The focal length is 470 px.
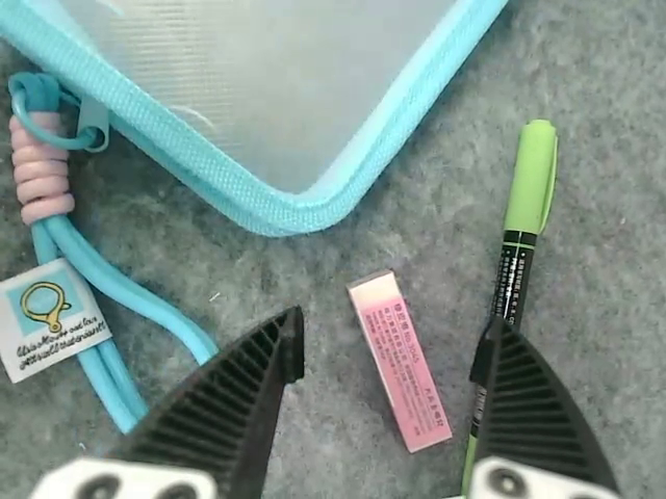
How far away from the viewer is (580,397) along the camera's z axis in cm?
18.1

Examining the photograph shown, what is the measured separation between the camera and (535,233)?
174 mm

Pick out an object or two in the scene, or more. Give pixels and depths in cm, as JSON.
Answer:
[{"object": "pink eraser", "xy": [400, 360], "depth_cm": 15.9}, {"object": "paper tag", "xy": [51, 307], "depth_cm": 14.8}, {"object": "green marker", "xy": [515, 281], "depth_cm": 17.3}]

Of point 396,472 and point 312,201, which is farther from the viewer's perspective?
point 396,472

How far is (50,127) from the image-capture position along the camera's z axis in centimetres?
15.1

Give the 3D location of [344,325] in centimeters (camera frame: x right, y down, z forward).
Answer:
(0.1, 2.7, 16.9)

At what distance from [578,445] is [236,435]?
0.061 meters

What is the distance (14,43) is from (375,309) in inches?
5.37

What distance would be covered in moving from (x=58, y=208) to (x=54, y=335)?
0.132 ft

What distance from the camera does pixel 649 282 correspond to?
0.615 ft

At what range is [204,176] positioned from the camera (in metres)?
0.137

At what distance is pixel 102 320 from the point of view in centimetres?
15.4

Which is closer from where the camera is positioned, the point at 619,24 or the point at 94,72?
the point at 94,72

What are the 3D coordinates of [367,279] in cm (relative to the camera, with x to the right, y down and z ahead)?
(0.9, 1.0, 16.6)

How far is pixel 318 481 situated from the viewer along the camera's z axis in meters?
0.166

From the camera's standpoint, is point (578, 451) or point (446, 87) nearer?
point (578, 451)

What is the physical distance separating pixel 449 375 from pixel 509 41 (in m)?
0.132

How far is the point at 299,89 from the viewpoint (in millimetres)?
171
